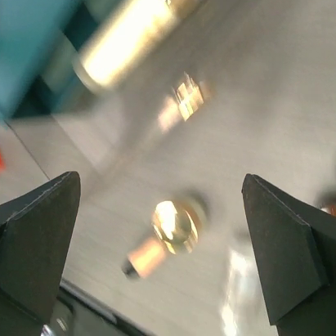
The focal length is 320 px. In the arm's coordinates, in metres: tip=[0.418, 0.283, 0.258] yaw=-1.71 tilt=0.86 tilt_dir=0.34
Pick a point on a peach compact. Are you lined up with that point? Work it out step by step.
Peach compact: at (176, 226)
Spot straight below the gripper: (263, 130)
Offset right in the picture ~ -0.084 m
Offset up in the picture ~ -0.113 m
Picture right, in the arm's axes = (cos(yaw), sin(yaw)) = (cos(-1.71), sin(-1.71)) = (-0.139, -0.990)
Picture up, in the arm's axes = (-sin(yaw), cos(yaw)) = (0.990, -0.139)
Move = offset right * picture right + offset up * picture up = -0.084 * (-0.139, -0.990) + (-0.113) * (0.990, -0.139) = (-0.100, 0.099) m
New position = tip + move = (0.418, 0.283) + (-0.100, 0.099) = (0.318, 0.382) m
Length of the move = sqrt((-0.100)**2 + 0.099**2) = 0.141 m
Lined up (within 0.02 m)? 0.141 >= 0.02, so no
